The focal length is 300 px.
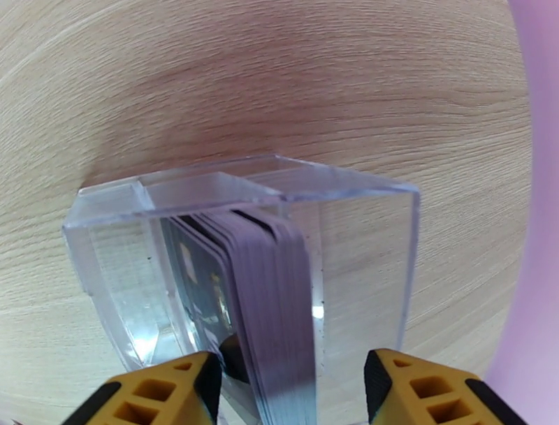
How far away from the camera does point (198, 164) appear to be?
11.5 cm

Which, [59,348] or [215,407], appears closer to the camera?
[215,407]

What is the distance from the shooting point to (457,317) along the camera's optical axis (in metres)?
0.190

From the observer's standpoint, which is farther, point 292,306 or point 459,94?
point 459,94

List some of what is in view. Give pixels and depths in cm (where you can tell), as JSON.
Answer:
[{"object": "credit cards", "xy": [275, 301], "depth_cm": 6.7}, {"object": "clear case", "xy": [363, 231]}]

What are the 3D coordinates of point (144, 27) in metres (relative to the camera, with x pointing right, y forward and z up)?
(-0.061, 0.090, 0.080)

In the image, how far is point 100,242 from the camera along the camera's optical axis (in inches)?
4.41

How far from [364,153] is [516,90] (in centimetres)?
14.3

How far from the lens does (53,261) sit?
0.109 m

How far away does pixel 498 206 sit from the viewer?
167mm

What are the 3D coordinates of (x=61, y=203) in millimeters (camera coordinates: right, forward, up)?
(-106, 103, 7)

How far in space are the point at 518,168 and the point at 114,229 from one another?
0.255 meters

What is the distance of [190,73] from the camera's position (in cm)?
10.3

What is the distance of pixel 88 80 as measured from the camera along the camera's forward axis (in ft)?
0.297

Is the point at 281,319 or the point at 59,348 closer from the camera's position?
the point at 281,319

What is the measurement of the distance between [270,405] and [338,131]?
11.1 cm

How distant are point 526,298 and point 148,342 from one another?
0.351 meters

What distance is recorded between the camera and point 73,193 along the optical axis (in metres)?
0.104
